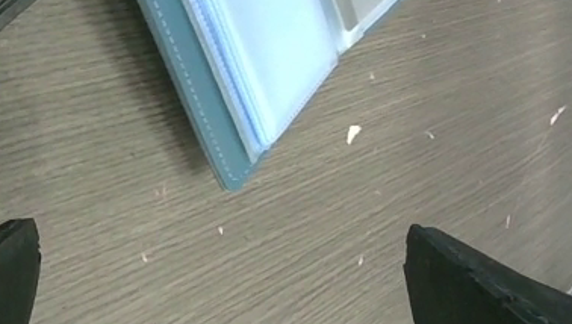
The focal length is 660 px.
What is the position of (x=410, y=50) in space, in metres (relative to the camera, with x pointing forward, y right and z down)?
(0.317, 0.059, -0.053)

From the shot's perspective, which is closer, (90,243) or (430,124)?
(90,243)

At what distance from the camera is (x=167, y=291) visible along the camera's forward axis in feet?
0.746

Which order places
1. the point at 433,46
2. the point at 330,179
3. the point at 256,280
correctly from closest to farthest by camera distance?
the point at 256,280
the point at 330,179
the point at 433,46

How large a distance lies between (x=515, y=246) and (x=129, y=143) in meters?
0.321

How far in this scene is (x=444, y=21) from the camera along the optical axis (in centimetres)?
33.6

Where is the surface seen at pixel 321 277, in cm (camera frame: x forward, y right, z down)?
(29.3, 1.5, 5.1)

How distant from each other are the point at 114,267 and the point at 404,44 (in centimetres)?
17.6

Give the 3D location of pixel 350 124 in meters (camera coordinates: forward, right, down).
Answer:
(0.291, 0.027, -0.016)

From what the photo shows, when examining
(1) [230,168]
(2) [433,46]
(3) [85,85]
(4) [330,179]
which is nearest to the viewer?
(3) [85,85]

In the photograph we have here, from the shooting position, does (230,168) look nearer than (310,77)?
Yes

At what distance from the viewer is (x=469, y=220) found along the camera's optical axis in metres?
0.392

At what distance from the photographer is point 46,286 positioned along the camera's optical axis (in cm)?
19.1

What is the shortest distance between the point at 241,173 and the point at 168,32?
0.194 ft

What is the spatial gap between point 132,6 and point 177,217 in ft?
0.239

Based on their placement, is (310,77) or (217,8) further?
(310,77)

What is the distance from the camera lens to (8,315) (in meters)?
0.126

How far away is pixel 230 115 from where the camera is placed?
0.694 ft

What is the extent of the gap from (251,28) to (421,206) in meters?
0.175

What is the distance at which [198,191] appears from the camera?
0.756 ft

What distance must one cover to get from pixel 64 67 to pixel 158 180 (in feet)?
0.168

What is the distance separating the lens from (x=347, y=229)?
0.987ft

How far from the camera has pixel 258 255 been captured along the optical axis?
25.9 centimetres
